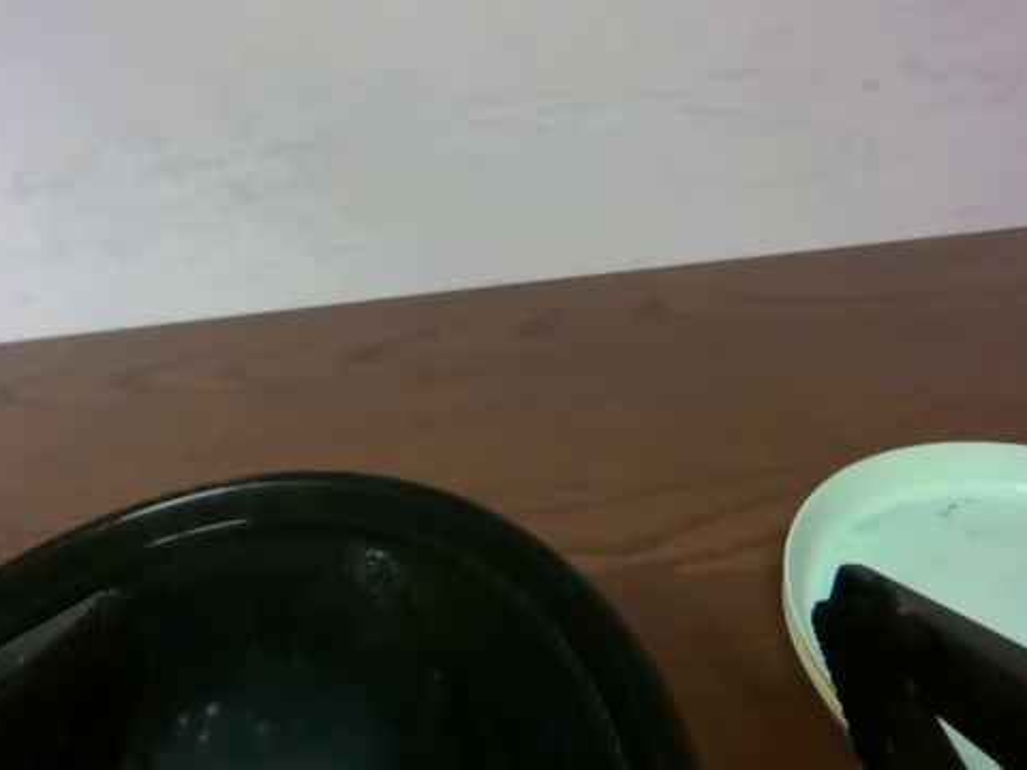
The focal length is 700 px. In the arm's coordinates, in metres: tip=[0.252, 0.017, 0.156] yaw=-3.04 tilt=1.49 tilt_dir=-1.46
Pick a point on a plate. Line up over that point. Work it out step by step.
Plate: at (1004, 527)
Spot straight below the gripper: below the picture
Error right in the picture ≈ 0.209 m
Error up in the picture ≈ 0.161 m
Picture right, in the arm's axes = (cos(yaw), sin(yaw)) = (cos(-3.04), sin(-3.04)) = (-0.995, -0.101)
Picture up, in the arm's axes = (-sin(yaw), cos(yaw)) = (0.101, -0.995)
Move = error right × picture right + error up × picture up = 0.209 × (-0.995, -0.101) + 0.161 × (0.101, -0.995) = (-0.192, -0.181) m
New position = tip + move = (0.252, 0.017) + (-0.192, -0.181) = (0.060, -0.164) m
Distance to move = √((-0.192)² + (-0.181)²) = 0.264 m
Lined up before moving (within 0.02 m)? 0.264 ≥ 0.02, so no
